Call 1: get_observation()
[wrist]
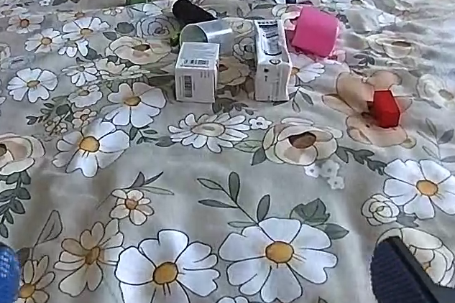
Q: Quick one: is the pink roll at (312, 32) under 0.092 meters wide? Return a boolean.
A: true
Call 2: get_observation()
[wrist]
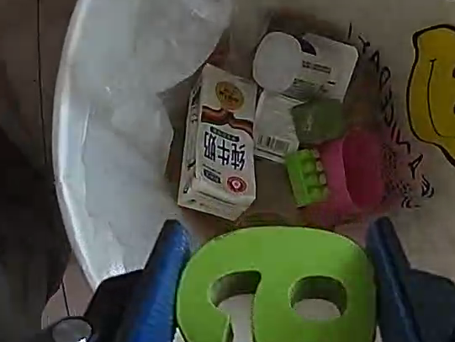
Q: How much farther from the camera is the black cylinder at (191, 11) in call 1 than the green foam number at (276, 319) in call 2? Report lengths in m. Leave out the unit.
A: 0.516
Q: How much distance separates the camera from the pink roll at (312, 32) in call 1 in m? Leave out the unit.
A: 0.550
